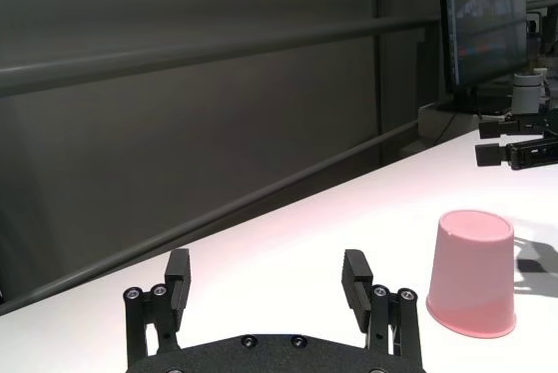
1. Estimate the actual length of the cup at <470, 299>. Answer in a sentence.
At full length, the cup at <470, 299> measures close to 9.9 cm.
2. Which is at a greater distance from the camera, the monitor or the cup at <470, 299>? Answer in a sentence.
Comparing how far the monitor and the cup at <470, 299> are from the camera, the farther is the monitor.
